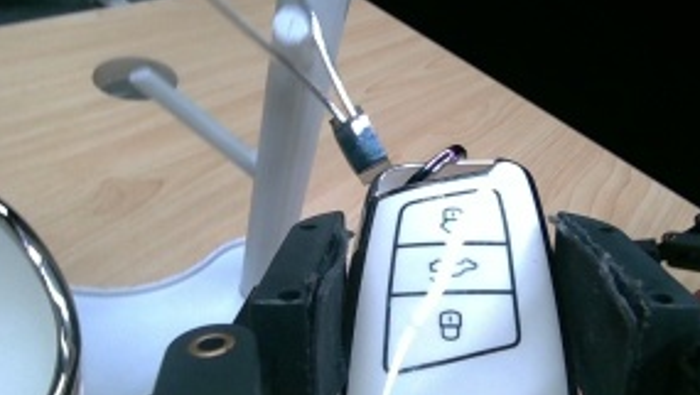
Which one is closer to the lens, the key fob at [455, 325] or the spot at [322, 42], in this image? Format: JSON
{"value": "key fob at [455, 325]"}
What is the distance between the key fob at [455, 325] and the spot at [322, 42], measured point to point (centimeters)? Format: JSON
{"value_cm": 9.1}
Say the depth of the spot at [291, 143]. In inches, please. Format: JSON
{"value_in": 7.0}
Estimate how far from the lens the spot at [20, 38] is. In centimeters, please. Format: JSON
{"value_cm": 36.1}
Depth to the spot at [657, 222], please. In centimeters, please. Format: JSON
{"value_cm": 36.0}
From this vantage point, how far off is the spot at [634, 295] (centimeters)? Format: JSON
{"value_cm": 6.9}
